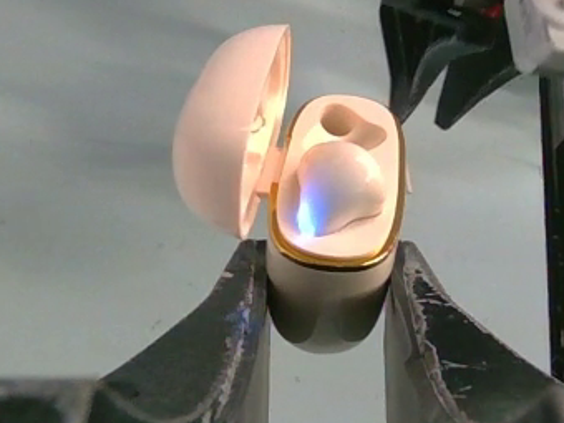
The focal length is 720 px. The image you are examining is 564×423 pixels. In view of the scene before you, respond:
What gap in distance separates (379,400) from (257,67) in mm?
322

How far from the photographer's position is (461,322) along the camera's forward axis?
100mm

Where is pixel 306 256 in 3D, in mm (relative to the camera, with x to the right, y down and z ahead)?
(4, 7, 113)

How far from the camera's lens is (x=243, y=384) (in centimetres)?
8.4

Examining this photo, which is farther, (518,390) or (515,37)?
(515,37)

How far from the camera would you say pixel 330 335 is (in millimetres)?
124

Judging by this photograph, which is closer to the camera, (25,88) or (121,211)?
(121,211)

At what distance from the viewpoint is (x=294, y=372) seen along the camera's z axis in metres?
0.412

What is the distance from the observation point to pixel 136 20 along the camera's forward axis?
1.720ft

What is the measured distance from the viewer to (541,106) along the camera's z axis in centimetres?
57.1

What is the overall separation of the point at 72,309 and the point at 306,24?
286 mm

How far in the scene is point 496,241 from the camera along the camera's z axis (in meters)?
0.487

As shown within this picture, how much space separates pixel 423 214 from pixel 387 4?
0.152 m

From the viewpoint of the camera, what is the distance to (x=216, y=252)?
1.445 feet

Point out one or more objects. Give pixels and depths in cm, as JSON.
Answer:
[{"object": "charging case", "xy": [334, 307], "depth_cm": 11.8}, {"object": "empty socket", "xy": [354, 120], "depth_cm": 12.5}]

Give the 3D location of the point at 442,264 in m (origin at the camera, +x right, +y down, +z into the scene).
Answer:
(0.107, 0.035, 0.468)

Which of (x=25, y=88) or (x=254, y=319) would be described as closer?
(x=254, y=319)

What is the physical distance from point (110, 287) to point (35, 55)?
0.585ft
